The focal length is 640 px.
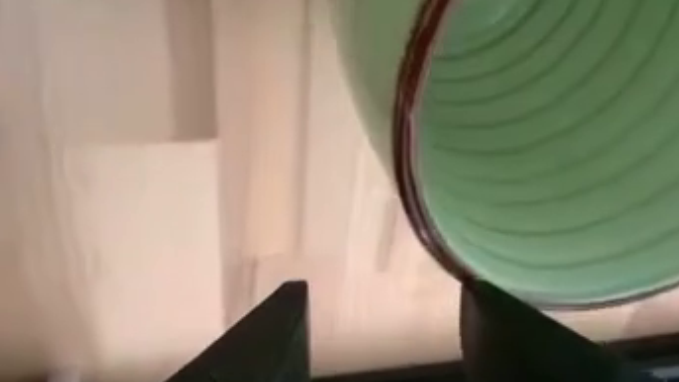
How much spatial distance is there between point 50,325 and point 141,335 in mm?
32

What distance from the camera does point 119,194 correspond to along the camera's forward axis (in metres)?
0.204

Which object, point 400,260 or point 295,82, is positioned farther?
point 400,260

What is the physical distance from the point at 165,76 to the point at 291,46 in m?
0.038

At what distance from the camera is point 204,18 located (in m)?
0.179

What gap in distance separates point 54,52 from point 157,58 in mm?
27

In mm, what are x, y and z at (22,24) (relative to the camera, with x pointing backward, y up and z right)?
(-169, 44, -84)

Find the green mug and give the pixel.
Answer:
[654,52]

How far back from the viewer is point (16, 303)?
218mm

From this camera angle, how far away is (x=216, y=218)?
217 mm

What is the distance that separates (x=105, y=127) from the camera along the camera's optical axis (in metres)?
0.190

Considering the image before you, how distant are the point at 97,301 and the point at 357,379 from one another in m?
0.115

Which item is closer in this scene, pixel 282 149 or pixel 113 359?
pixel 282 149

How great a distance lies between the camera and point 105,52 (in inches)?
7.01

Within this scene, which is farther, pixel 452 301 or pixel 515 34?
pixel 452 301

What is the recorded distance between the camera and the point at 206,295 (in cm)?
23.5

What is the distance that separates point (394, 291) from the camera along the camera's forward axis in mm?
257

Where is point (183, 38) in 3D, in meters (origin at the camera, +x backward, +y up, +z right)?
(-0.181, 0.043, -0.044)
